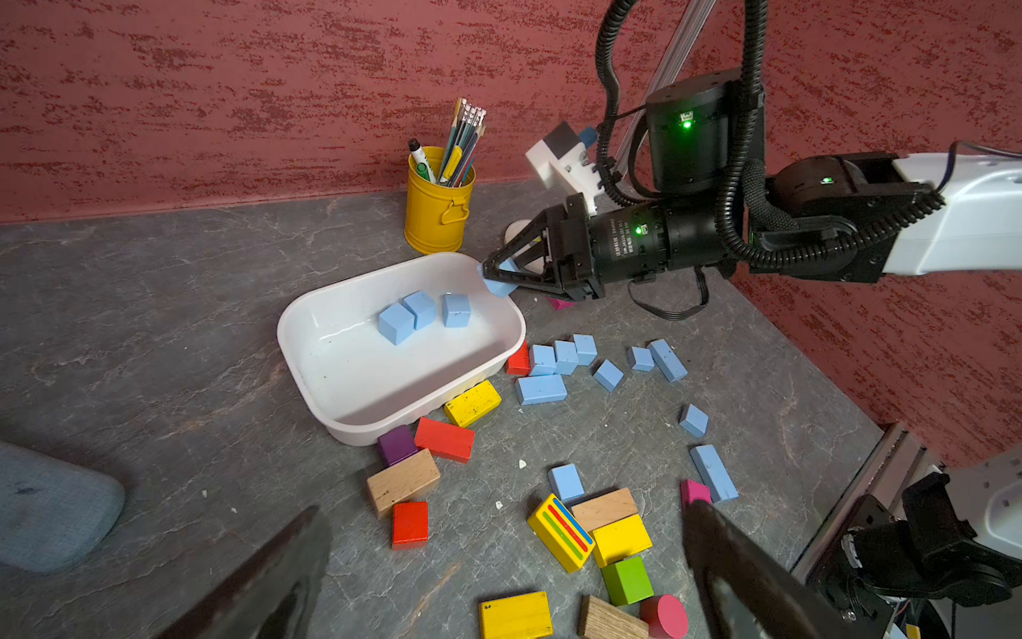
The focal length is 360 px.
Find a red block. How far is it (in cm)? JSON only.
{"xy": [448, 440], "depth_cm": 37.5}
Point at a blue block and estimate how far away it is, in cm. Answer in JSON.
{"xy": [708, 462], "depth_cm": 44.5}
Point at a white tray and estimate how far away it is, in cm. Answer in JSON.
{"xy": [370, 384], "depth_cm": 40.1}
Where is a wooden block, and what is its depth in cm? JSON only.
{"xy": [399, 484], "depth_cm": 32.3}
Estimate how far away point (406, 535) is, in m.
0.302
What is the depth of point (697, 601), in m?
0.361
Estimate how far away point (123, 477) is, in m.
0.298
